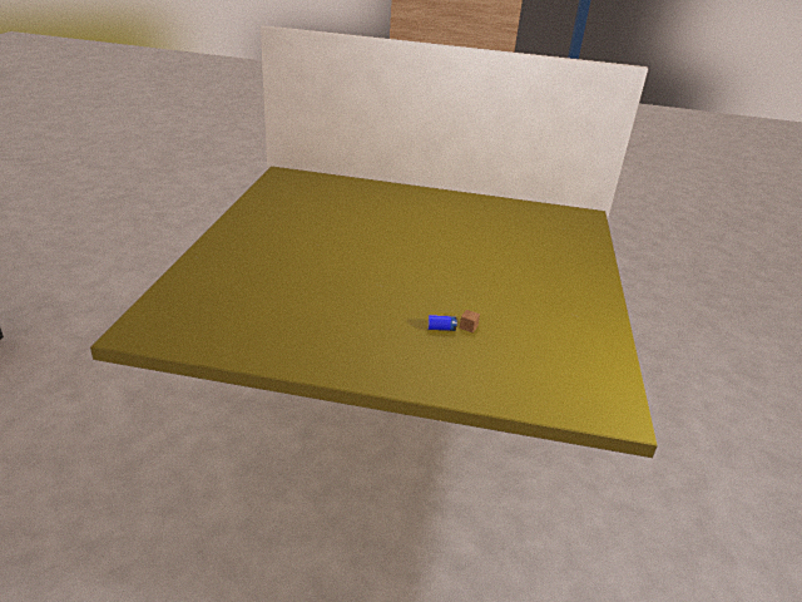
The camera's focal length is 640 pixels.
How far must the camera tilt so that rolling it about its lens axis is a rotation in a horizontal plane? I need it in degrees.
57
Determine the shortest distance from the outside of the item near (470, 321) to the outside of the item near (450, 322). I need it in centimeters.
0.7
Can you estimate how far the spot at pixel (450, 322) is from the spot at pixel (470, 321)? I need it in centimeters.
3.7
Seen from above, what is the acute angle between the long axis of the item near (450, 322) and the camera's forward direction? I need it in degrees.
88
